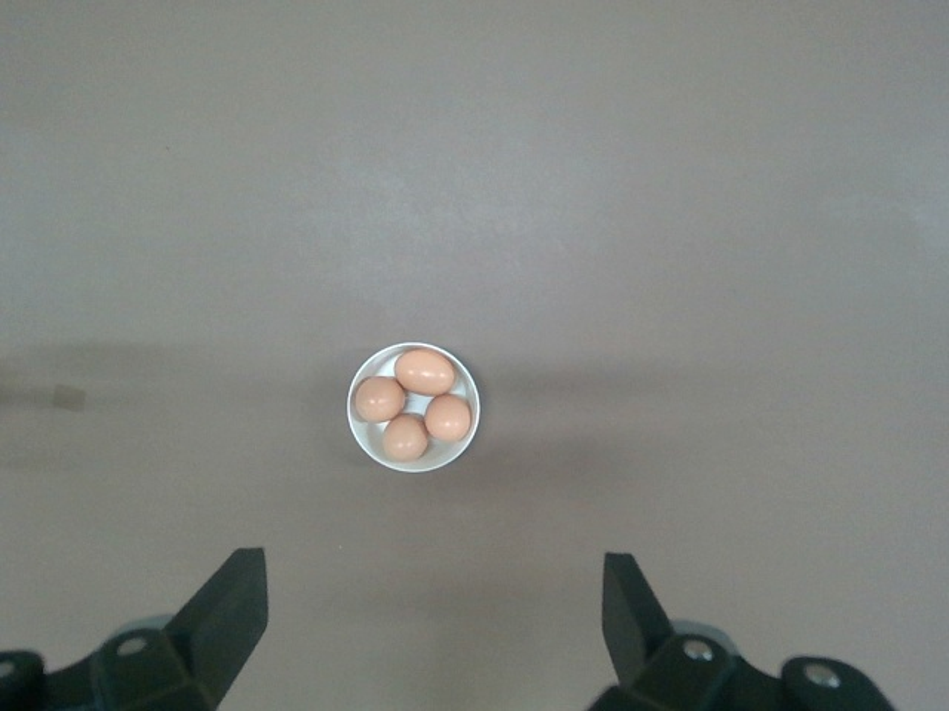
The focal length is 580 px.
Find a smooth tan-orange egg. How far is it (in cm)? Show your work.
Pixel: (380, 396)
Opposite edges: (355, 399), (404, 399)
Apparent size = 404 - 355 = 49 px
Actual size: about 4.3 cm
Distance = focal length * actual size / apparent size = 580 * 4.3 / 49 = 50.9 cm
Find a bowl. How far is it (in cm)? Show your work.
Pixel: (442, 452)
Opposite edges: (413, 342), (413, 471)
Apparent size = 471 - 342 = 129 px
Actual size: about 12.0 cm
Distance = focal length * actual size / apparent size = 580 * 12.0 / 129 = 54.0 cm
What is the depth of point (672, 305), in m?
0.557
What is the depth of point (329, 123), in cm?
53.1
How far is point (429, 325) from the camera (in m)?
0.556
